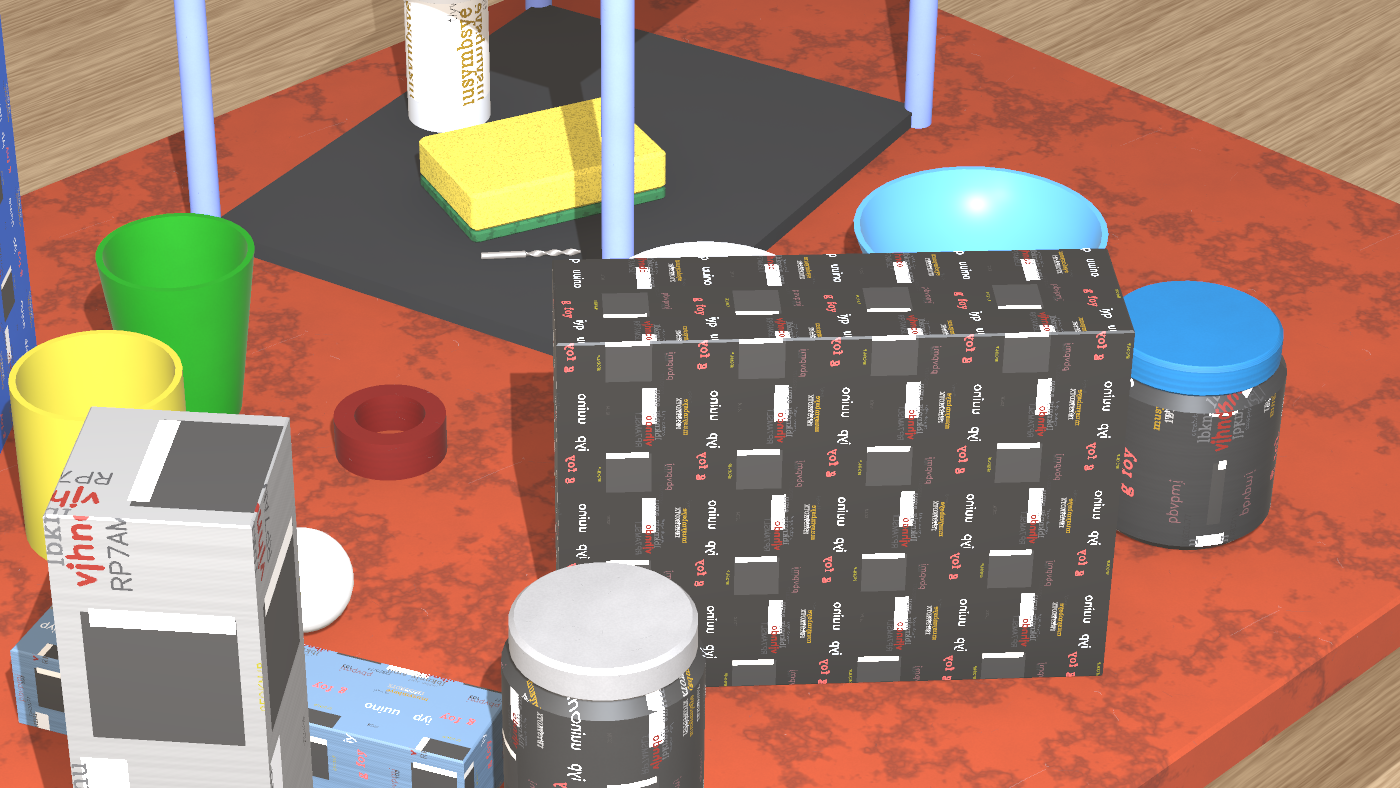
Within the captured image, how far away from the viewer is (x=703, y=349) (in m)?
1.282

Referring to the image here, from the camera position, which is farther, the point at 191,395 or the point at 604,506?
the point at 191,395

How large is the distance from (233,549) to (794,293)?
287mm

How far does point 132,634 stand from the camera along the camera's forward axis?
114.0cm

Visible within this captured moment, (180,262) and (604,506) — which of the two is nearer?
(604,506)

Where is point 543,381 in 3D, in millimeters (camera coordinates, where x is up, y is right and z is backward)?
(6, -73, -1566)

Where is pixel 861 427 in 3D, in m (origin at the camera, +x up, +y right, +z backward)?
(-0.013, 0.063, -1.305)

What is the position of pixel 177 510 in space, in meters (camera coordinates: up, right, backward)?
(-0.039, -0.175, -1.120)

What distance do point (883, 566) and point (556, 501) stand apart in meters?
0.135

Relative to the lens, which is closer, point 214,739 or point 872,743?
point 214,739

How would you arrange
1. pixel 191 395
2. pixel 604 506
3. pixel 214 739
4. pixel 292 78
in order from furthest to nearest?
pixel 292 78 → pixel 191 395 → pixel 604 506 → pixel 214 739

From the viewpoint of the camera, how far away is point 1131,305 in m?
1.447

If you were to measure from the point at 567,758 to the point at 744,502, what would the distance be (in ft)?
0.500

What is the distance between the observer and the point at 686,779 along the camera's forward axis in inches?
48.81

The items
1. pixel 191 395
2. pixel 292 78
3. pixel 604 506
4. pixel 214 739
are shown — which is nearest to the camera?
pixel 214 739

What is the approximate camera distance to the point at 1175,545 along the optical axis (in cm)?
144.8

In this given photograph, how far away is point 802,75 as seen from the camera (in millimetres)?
1815

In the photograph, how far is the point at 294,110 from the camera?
1793mm

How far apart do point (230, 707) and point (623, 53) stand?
0.429 meters

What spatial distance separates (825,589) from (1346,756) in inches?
56.06

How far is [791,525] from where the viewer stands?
1.328 m

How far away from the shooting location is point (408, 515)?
147.2 centimetres

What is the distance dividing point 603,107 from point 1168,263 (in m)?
0.334
